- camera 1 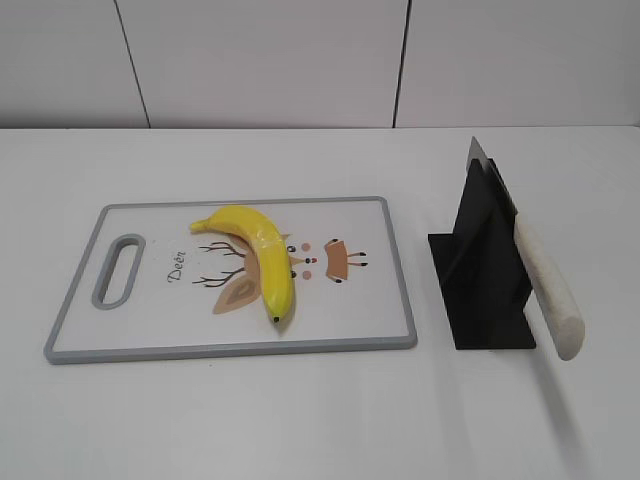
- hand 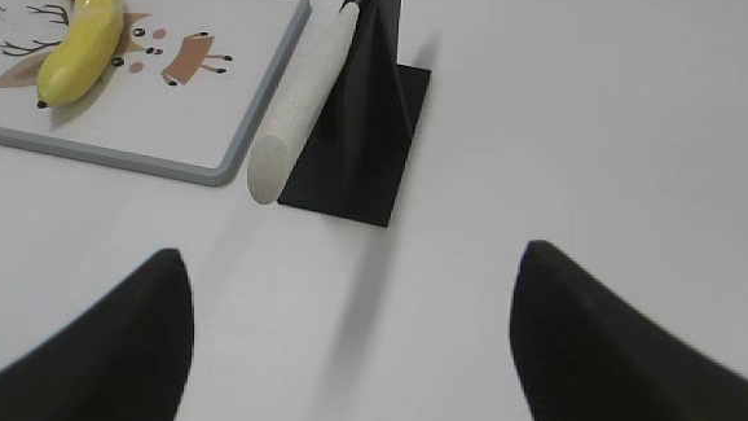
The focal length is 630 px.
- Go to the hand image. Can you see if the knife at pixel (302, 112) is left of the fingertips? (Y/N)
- Y.
